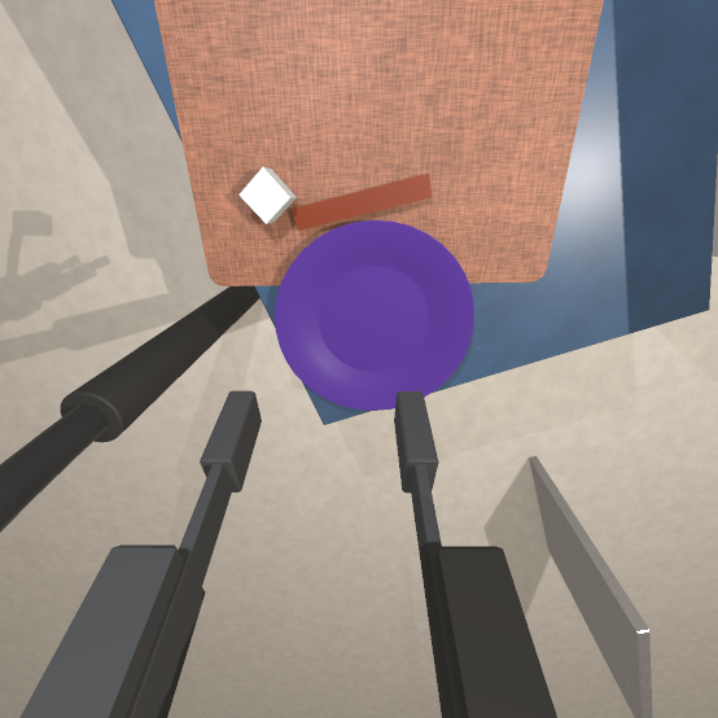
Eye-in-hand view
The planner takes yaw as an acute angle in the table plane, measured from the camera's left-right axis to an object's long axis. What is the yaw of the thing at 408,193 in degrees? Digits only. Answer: 13
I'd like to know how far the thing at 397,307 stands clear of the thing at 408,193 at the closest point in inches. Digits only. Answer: 0.5
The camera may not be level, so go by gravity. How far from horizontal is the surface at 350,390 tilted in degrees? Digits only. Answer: 22
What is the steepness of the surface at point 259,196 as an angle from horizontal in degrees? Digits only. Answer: 0
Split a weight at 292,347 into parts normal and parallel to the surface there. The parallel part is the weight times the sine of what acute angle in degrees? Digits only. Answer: 22
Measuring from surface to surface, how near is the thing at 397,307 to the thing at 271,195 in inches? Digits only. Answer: 1.7
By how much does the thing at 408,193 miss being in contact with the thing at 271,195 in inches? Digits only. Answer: 0.2
